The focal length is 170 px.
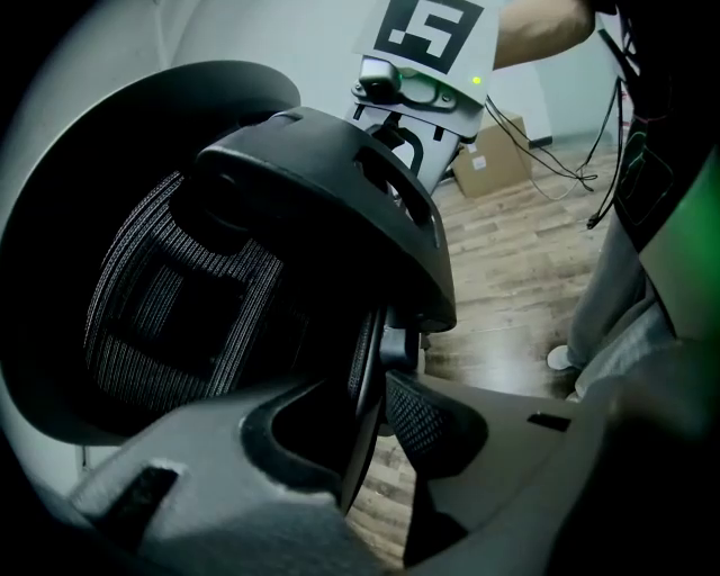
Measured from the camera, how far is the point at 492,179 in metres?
1.073

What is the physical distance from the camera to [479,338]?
77.2cm

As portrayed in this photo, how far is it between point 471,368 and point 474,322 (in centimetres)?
25.3

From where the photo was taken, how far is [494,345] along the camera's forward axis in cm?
70.3

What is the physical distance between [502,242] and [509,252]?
0.334ft

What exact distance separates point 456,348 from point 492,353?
19.3 centimetres

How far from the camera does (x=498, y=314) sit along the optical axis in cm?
75.9

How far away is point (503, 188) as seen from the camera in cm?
108.9

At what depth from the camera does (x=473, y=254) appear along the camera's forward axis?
1.035 m

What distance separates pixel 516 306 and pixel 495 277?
8.83 inches

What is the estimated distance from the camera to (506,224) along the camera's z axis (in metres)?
0.951

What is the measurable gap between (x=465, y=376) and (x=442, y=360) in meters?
0.149

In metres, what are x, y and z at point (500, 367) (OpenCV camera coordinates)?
(0.680, 0.387, 0.635)

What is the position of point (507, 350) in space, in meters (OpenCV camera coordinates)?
(0.731, 0.311, 0.647)

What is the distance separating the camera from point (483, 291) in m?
0.875

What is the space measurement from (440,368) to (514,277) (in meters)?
0.682

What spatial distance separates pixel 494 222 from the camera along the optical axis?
3.376 feet

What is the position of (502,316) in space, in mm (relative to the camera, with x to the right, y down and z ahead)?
(764, 157, 742)
